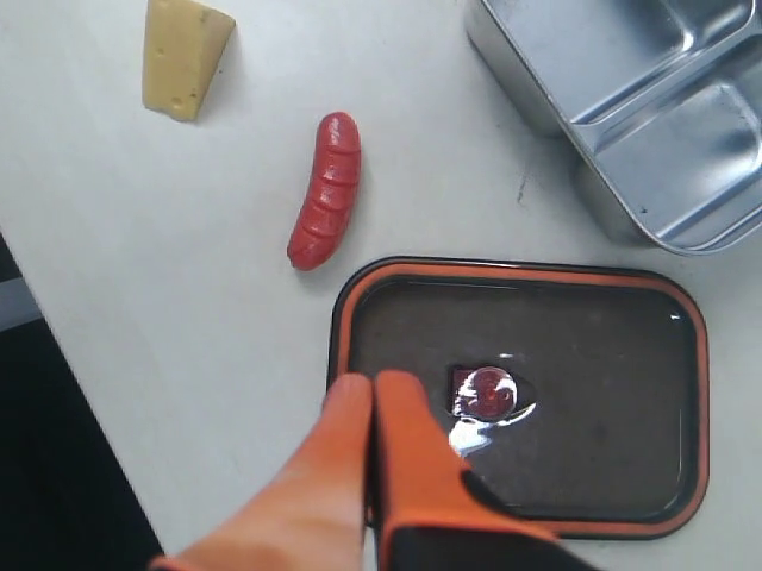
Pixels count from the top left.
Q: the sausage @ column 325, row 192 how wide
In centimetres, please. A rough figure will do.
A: 3 centimetres or so.
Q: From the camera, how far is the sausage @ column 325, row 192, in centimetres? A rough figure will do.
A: Approximately 33 centimetres.
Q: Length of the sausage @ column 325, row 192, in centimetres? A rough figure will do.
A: About 9 centimetres, I think.
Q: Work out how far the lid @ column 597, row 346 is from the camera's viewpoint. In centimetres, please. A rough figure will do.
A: Estimated at 36 centimetres.
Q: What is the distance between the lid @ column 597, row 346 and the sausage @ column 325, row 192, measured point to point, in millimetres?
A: The distance is about 187 millimetres.
